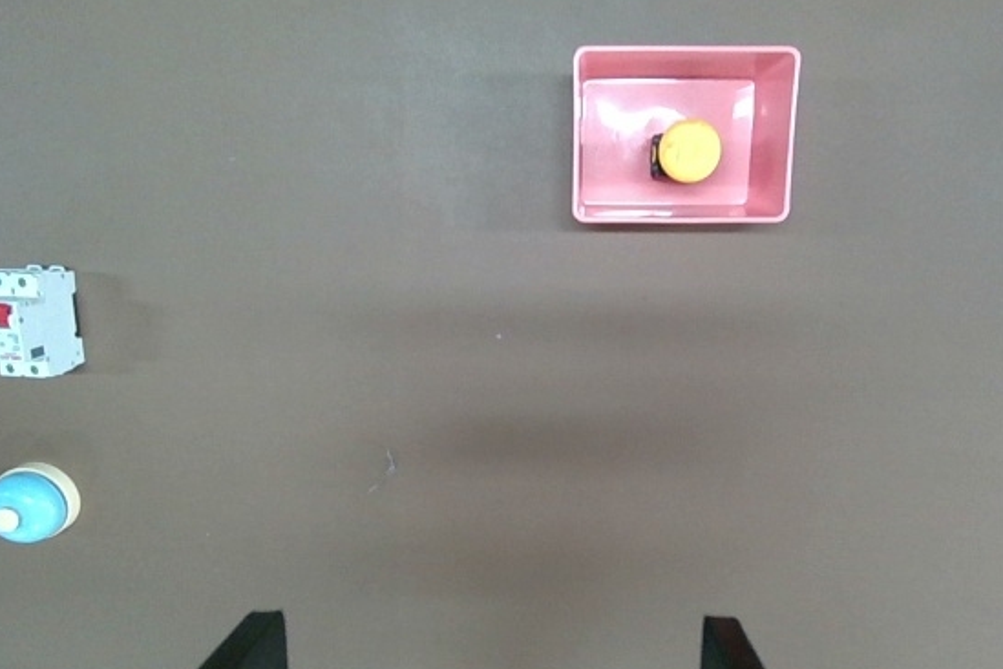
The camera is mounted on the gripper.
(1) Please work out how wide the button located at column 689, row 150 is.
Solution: about 4.1 centimeters
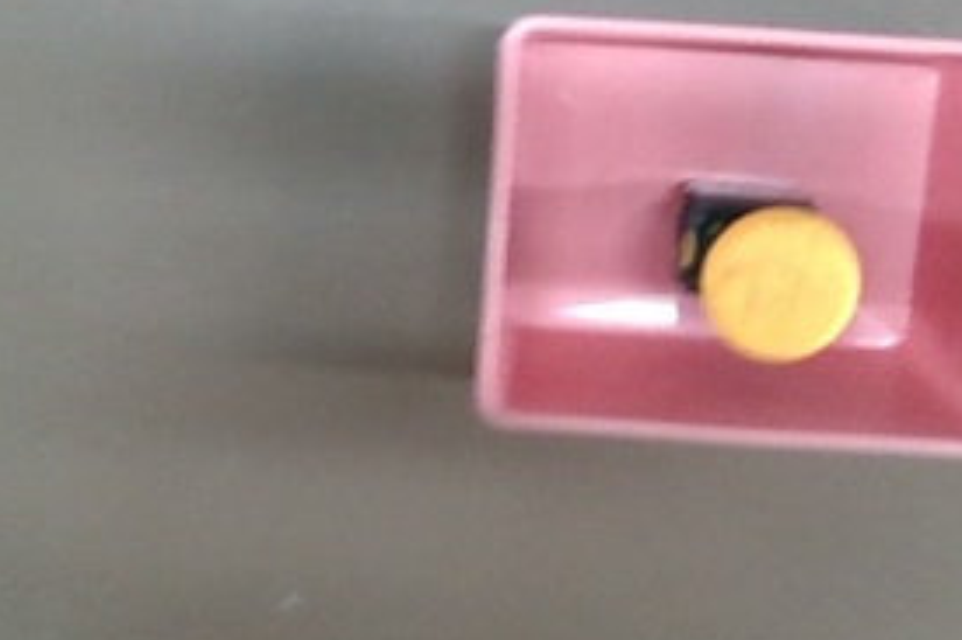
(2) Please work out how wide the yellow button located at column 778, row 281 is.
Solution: about 4.0 centimeters
